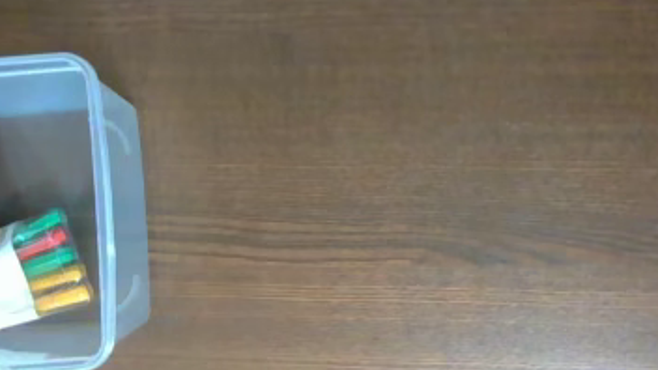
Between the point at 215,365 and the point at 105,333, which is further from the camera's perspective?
the point at 215,365

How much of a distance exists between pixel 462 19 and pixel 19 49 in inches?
13.15

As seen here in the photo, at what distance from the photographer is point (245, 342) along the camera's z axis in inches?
17.14

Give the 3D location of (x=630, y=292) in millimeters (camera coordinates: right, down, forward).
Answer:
(210, 75, 423)

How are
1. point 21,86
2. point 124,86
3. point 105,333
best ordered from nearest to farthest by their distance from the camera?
1. point 105,333
2. point 21,86
3. point 124,86

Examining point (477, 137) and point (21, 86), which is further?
point (477, 137)

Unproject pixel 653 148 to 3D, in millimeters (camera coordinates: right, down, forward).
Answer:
(228, -26, 428)

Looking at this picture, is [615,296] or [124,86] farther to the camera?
[124,86]

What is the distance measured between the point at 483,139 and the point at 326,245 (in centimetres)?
13.6

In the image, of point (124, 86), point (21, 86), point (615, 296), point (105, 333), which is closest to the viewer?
point (105, 333)

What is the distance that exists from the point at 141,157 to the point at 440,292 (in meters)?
0.236

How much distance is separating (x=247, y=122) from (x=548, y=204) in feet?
0.733

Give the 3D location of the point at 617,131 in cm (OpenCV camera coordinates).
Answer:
(20.4, -3.8, 43.0)

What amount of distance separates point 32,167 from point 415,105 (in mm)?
289

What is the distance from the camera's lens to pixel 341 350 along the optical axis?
0.431 meters

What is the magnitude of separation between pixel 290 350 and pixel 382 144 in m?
0.162

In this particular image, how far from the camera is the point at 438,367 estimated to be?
427mm

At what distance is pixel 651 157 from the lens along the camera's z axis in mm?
428

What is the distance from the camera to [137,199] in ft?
1.390

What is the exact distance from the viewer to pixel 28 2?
1.512 ft

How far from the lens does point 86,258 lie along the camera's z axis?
0.445 meters

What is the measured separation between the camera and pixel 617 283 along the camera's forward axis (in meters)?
0.424

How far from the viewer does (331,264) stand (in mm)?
435
